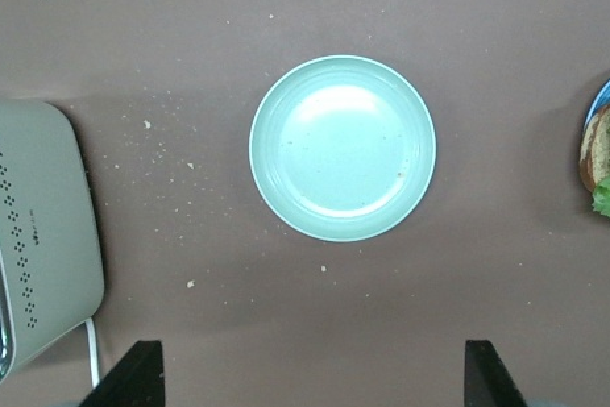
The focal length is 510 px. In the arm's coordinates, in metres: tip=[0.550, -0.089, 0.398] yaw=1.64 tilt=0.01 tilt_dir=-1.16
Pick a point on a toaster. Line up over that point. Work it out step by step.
Toaster: at (11, 250)
Spot straight below the gripper: (343, 181)
Gap right in the picture ≈ -0.269 m
Gap up in the picture ≈ -0.031 m
Picture right, in the arm's axes = (cos(yaw), sin(yaw)) = (cos(1.64), sin(1.64)) = (-0.069, 0.998)
Picture up, in the arm's axes = (-sin(yaw), cos(yaw)) = (-0.998, -0.069)
Move = gap right * picture right + gap up * picture up = -0.269 * (-0.069, 0.998) + (-0.031) * (-0.998, -0.069) = (0.049, -0.266) m
New position = tip + move = (0.550, -0.089) + (0.049, -0.266) = (0.599, -0.355) m
Distance to move = sqrt(0.049^2 + (-0.266)^2) = 0.270 m
Lined up already (within 0.02 m)? 0.270 >= 0.02, so no
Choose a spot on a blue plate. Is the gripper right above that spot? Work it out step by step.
Blue plate: at (341, 132)
Spot straight below the gripper: (343, 181)
Gap right in the picture ≈ -0.001 m
Gap up in the picture ≈ 0.054 m
Picture right, in the arm's axes = (cos(yaw), sin(yaw)) = (cos(1.64), sin(1.64)) = (-0.069, 0.998)
Picture up, in the arm's axes = (-sin(yaw), cos(yaw)) = (-0.998, -0.069)
Move = gap right * picture right + gap up * picture up = -0.001 * (-0.069, 0.998) + 0.054 * (-0.998, -0.069) = (-0.054, -0.005) m
New position = tip + move = (0.550, -0.089) + (-0.054, -0.005) = (0.496, -0.094) m
Distance to move = sqrt((-0.054)^2 + (-0.005)^2) = 0.054 m
Lined up (within 0.02 m)? 0.054 >= 0.02, so no
